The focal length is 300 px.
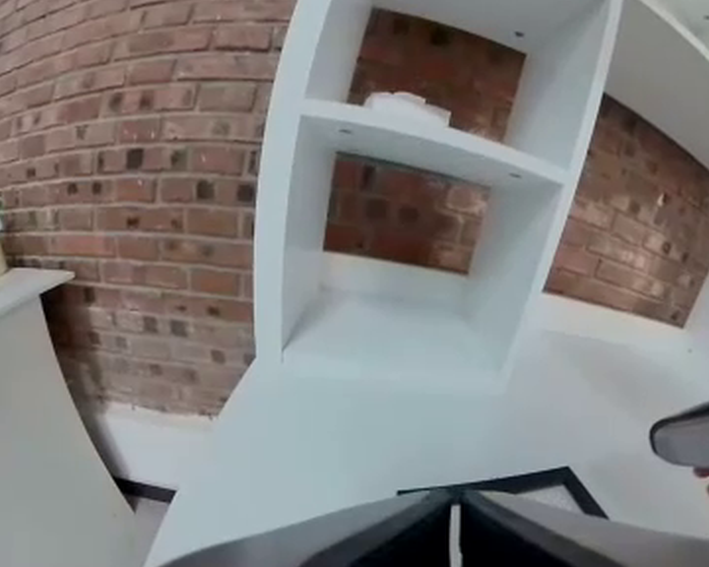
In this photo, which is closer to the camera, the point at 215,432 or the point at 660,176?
the point at 215,432

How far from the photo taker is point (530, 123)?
13.76 inches

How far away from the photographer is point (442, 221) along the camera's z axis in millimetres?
578

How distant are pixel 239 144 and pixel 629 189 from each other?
2.769 feet

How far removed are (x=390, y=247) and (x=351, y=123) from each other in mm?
353

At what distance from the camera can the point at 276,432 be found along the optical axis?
23.1 centimetres

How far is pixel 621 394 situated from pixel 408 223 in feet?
1.612

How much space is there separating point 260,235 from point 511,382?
329 millimetres

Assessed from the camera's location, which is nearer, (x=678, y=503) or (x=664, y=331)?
(x=678, y=503)

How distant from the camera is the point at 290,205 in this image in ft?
0.960

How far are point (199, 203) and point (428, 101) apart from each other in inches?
18.42

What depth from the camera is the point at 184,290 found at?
65.5 centimetres

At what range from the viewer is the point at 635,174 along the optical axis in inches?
19.61

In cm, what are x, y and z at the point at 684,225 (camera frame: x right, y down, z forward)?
(87.6, -22.4, 50.7)

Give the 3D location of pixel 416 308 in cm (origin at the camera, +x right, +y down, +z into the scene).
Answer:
(10.4, 4.1, 50.2)

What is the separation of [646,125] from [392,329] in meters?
0.769

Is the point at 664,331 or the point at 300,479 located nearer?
the point at 300,479

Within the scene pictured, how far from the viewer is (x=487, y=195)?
0.556 meters

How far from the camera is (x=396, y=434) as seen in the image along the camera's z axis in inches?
9.24

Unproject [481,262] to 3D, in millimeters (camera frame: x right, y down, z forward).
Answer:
(202, -39, 456)

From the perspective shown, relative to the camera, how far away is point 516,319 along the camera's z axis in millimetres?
299
